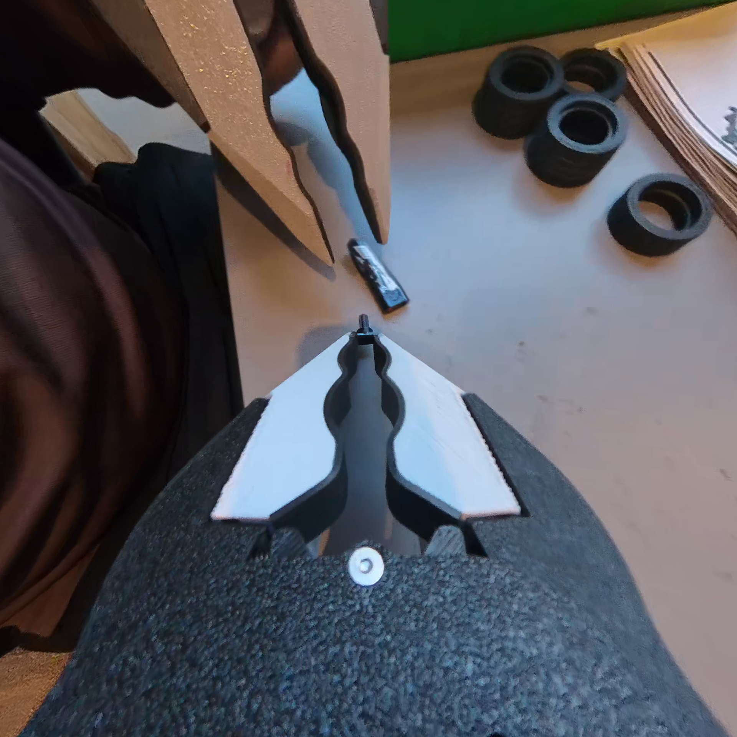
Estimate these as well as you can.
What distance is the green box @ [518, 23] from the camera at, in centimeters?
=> The distance between the lens and the green box @ [518, 23] is 19.9 cm.
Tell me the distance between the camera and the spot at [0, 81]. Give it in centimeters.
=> Looking through the camera, the spot at [0, 81] is about 20.4 cm away.
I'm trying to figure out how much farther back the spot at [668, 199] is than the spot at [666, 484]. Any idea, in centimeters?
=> The distance from the camera to the spot at [668, 199] exceeds that to the spot at [666, 484] by 3.0 cm.
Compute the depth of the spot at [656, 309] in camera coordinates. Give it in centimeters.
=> Seen from the camera, the spot at [656, 309] lies at a depth of 16.1 cm.
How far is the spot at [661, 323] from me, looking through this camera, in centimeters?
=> Seen from the camera, the spot at [661, 323] lies at a depth of 15.9 cm.
